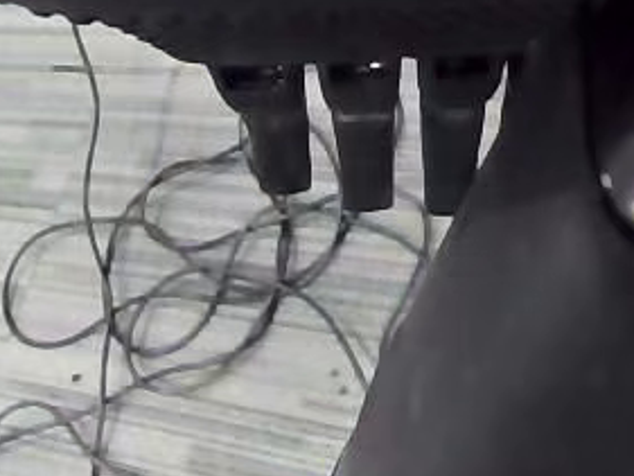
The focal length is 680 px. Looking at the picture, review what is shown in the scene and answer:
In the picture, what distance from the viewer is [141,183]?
2.556 ft

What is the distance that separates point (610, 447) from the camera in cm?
7.3

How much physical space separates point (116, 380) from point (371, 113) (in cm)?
62.1

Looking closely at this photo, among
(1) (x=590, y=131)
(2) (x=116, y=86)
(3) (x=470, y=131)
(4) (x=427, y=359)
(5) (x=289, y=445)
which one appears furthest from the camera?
(2) (x=116, y=86)

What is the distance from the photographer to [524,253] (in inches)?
2.91

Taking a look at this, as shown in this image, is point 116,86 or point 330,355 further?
point 116,86

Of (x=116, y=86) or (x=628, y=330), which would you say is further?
(x=116, y=86)

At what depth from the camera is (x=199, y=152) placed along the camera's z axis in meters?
0.763

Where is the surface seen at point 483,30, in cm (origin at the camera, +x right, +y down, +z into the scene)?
(2.1, -2.6, 8.1)

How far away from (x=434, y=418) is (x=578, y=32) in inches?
2.07

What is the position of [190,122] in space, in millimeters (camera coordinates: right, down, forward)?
(-140, -131, 779)

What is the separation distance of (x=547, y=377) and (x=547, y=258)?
0.045 feet

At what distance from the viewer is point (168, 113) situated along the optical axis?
79.4 centimetres

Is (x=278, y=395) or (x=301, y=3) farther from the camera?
(x=278, y=395)

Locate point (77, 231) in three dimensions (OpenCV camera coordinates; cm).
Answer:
(-25.6, -1.1, 78.7)

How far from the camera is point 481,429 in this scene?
8.4cm

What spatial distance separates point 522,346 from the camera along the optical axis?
76 mm

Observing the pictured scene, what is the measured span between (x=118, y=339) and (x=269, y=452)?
7.96 inches

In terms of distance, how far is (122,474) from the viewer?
0.687 m

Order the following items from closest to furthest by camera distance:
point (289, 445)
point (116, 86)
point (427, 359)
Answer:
point (427, 359)
point (289, 445)
point (116, 86)

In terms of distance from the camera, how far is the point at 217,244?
2.368ft

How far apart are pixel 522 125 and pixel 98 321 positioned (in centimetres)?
72.0
